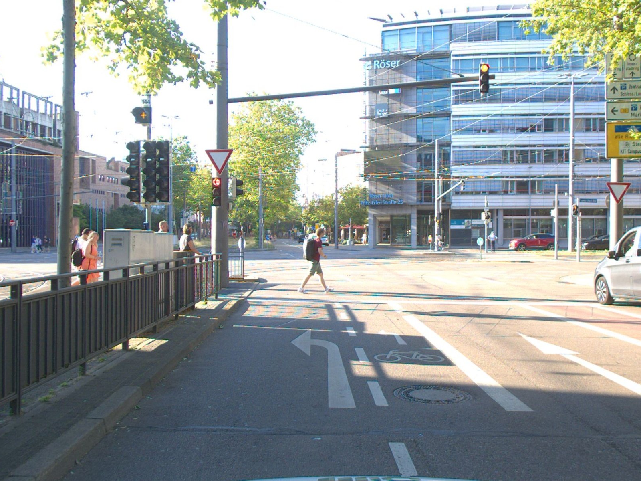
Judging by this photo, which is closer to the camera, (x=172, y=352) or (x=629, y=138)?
(x=172, y=352)

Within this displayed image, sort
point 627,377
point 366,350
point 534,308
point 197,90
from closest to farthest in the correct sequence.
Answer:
point 627,377 → point 366,350 → point 197,90 → point 534,308

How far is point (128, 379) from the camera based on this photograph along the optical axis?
6.31 m

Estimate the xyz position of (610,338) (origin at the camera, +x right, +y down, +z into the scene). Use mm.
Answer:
(4532, 1454, 10025)

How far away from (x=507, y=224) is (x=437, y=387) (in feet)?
241

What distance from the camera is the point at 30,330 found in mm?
5228

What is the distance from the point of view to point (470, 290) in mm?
19210

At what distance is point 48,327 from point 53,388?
0.62 meters

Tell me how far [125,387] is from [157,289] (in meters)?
3.34

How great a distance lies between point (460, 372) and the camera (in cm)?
733

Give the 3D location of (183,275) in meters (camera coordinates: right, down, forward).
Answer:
(-2.37, 0.58, 11.23)

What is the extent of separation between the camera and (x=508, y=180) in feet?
235

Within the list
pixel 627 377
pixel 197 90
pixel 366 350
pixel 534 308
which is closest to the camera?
pixel 627 377

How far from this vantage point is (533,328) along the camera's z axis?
36.2 feet

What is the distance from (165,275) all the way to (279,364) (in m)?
3.17

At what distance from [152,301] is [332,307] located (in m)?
5.58

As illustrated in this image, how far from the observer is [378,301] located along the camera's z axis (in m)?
15.5

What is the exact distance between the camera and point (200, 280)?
12.8 meters

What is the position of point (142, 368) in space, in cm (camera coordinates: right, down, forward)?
(-188, 128, 687)

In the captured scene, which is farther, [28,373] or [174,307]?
[174,307]

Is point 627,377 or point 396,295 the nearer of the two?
point 627,377

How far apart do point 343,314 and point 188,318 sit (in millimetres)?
3227

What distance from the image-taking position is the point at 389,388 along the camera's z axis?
659cm
